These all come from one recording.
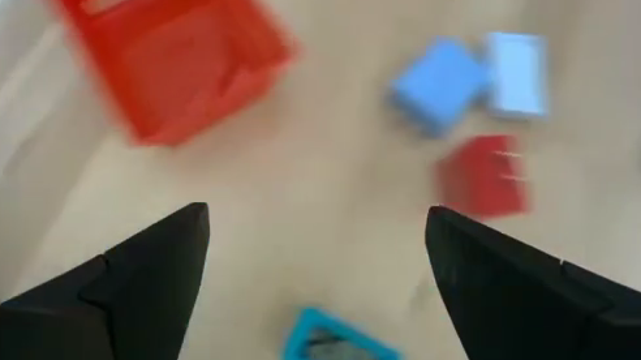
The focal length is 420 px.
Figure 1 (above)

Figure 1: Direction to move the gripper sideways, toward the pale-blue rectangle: right.
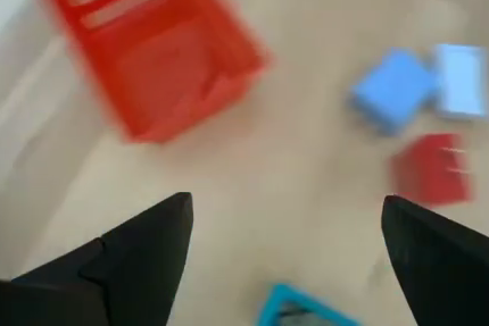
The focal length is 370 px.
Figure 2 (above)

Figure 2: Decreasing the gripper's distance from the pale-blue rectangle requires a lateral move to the right.
